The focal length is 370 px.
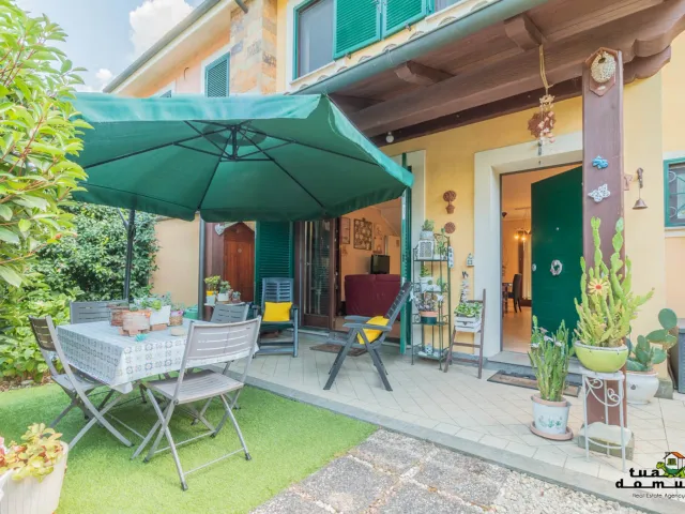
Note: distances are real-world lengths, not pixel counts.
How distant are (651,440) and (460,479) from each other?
145cm

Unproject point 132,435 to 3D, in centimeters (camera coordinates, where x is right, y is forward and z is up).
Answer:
(-141, 245, -119)

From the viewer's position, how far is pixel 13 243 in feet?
4.81

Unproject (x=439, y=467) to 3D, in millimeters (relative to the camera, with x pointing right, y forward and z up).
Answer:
(550, 2078, -1194)

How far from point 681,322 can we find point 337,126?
3.81 meters

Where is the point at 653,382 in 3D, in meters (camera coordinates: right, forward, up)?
(2.57, 3.02, -1.04)

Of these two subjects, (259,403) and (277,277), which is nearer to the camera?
(259,403)

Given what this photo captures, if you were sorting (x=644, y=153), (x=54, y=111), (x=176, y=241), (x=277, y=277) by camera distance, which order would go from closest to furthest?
(x=54, y=111), (x=644, y=153), (x=277, y=277), (x=176, y=241)

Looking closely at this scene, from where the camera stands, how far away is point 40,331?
2.21 meters

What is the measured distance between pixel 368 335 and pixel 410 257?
4.94 feet

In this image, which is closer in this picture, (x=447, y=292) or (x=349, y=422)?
(x=349, y=422)

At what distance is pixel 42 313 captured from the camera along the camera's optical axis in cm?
375

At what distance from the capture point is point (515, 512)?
1717 mm

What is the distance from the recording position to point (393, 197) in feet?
12.0

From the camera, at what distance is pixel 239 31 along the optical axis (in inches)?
246

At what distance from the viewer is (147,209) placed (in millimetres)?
3945

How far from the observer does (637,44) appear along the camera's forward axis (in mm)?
2920

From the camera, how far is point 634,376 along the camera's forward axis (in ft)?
10.1

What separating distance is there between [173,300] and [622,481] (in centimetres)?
763

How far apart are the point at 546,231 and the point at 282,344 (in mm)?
3720

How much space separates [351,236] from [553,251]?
5.55 m

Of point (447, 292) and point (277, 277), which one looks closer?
point (447, 292)

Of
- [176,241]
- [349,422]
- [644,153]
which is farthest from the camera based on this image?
[176,241]
